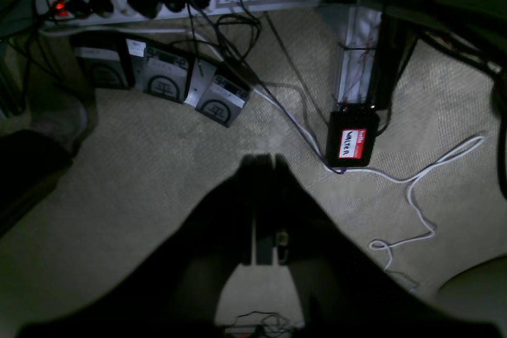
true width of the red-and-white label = 54 millimeters
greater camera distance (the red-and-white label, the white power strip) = the red-and-white label
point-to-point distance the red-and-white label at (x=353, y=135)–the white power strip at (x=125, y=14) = 495 millimeters
